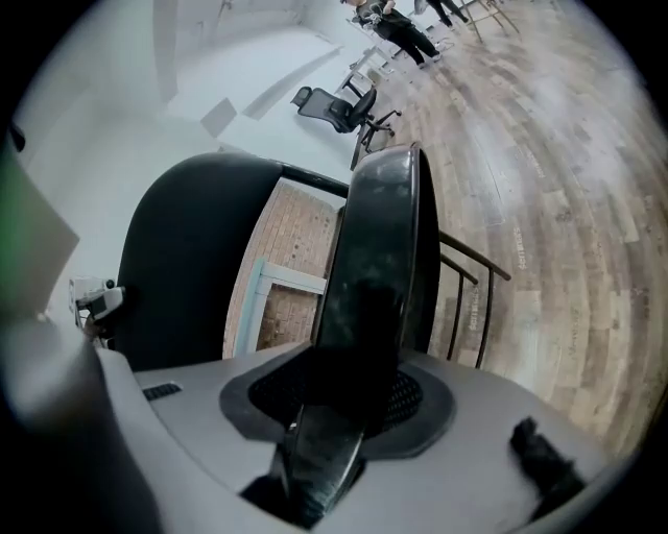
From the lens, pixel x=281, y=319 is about 1.3 m away.
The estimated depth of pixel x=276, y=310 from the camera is 1.3 m.
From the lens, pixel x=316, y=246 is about 1.6 m away.
